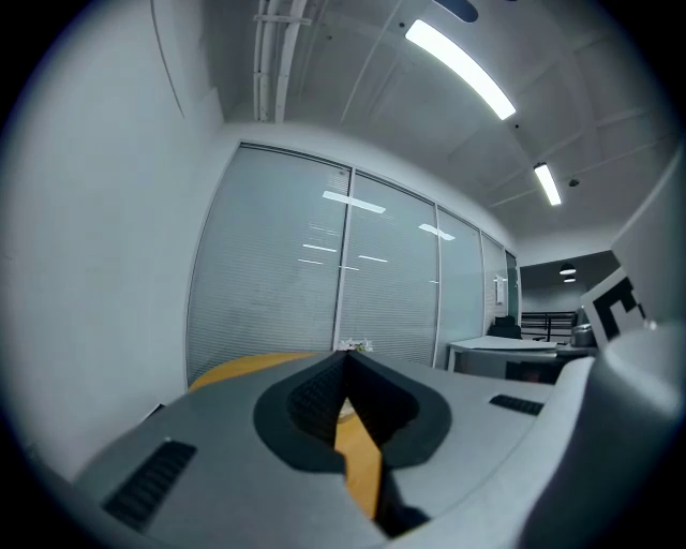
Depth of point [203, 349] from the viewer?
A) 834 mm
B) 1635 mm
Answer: A)
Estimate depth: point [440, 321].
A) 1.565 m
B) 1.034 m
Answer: A)
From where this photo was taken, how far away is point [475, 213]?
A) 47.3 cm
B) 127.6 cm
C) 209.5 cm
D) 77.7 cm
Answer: C)
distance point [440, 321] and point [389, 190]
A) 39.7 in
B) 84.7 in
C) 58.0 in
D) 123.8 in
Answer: C)
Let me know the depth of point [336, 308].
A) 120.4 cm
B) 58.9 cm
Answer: A)
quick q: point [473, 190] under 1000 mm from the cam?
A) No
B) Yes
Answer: A)
